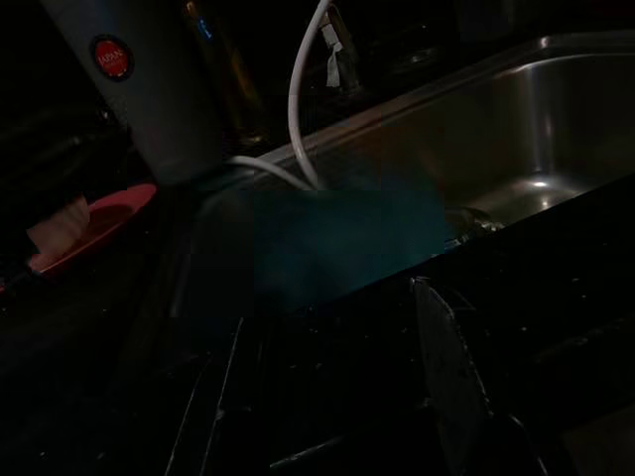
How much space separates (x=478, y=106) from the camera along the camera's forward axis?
0.468 m

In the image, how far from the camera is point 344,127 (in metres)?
0.485

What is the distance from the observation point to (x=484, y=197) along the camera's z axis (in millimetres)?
511

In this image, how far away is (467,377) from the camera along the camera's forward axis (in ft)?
0.229

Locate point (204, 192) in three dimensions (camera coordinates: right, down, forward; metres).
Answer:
(-0.137, -0.043, 0.488)

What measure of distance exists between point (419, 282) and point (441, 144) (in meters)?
0.422

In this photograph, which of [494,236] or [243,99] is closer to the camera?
[494,236]

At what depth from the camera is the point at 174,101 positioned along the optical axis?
1.517ft

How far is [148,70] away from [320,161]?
0.217 metres

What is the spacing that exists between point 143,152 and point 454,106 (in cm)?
37.4

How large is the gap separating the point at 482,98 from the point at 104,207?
460mm

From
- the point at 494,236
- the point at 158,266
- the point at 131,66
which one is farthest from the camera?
the point at 131,66

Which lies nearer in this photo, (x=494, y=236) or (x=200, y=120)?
(x=494, y=236)

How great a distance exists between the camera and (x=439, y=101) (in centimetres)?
46.3

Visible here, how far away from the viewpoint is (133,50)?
0.433 metres

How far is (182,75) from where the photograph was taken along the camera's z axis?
46.6 centimetres

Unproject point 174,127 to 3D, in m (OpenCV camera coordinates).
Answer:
(-0.168, -0.118, 0.469)

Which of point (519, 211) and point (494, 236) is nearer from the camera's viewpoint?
point (494, 236)

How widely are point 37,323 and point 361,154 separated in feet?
1.173

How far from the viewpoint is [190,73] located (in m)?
0.479

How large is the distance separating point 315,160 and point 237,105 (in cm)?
13.6

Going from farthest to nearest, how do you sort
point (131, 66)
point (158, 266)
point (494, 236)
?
point (131, 66) > point (158, 266) > point (494, 236)

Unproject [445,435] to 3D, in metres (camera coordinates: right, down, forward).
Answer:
(0.025, 0.041, 0.078)
